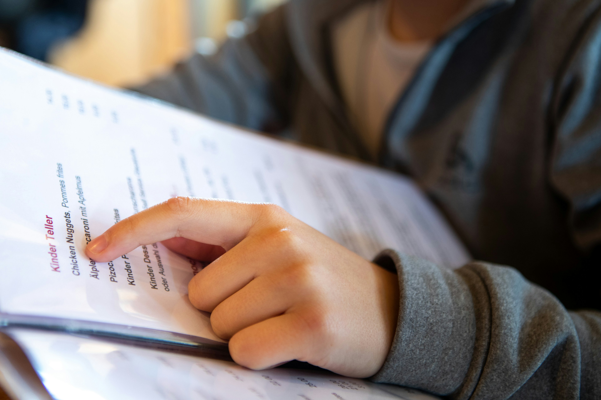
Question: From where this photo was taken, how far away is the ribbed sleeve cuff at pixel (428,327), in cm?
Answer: 25.3 cm

